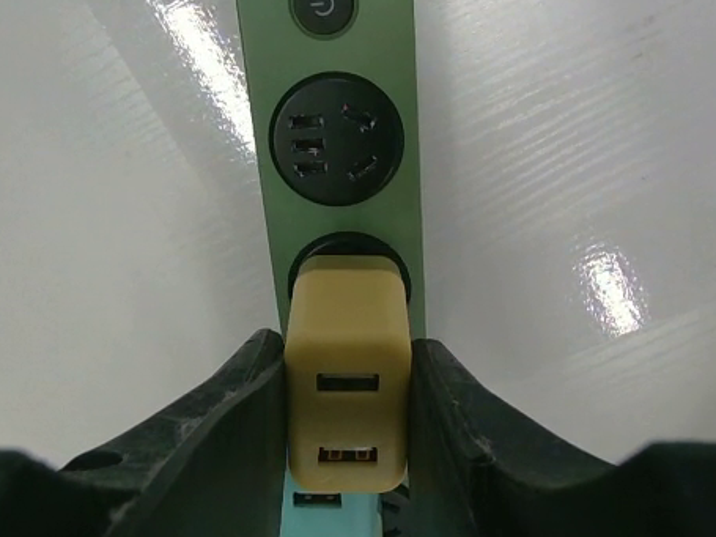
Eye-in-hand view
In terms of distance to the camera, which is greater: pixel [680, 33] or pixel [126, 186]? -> Pixel [126, 186] is the farther one.
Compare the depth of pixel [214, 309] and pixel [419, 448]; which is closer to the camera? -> Pixel [419, 448] is nearer the lens.
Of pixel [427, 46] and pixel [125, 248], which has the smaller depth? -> Pixel [427, 46] is in front.
